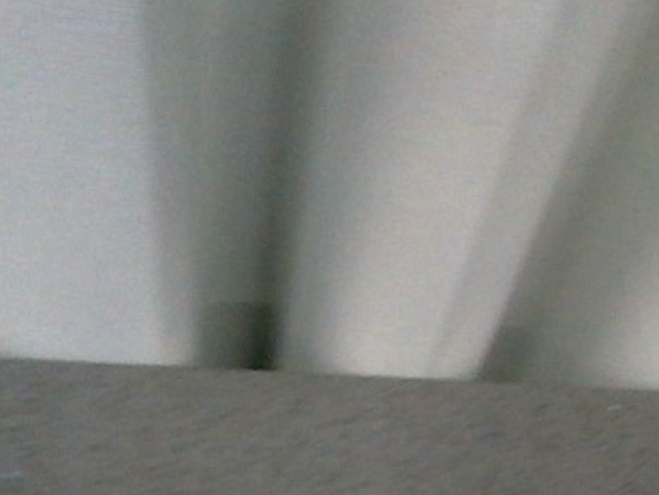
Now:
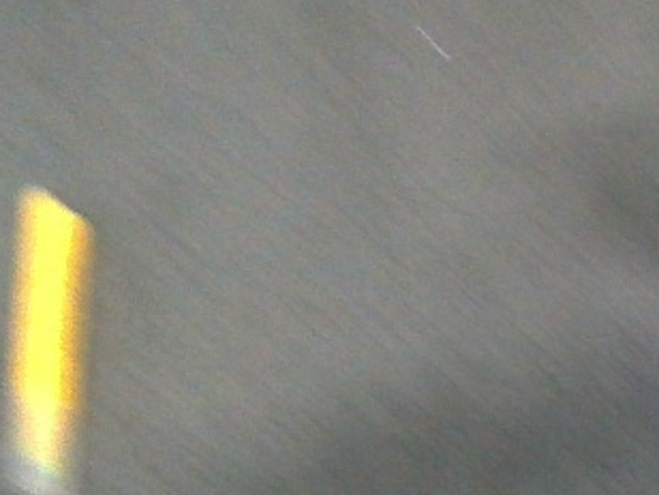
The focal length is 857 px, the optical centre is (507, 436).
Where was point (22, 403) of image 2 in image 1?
out of view
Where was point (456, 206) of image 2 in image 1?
out of view
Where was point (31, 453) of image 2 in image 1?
out of view
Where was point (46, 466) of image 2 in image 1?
out of view
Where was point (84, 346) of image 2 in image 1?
out of view
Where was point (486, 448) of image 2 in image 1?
out of view
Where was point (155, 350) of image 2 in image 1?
out of view
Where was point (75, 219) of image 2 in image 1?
out of view
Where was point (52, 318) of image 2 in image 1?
out of view
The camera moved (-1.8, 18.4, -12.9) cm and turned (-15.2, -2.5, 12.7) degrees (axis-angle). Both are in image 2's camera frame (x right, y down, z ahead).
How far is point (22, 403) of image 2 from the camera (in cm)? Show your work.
Same point in image 1: out of view, so can't triangulate
Depth ~ 32.4 cm
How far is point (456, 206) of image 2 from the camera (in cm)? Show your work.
Same point in image 1: out of view, so can't triangulate
Depth ~ 40.5 cm
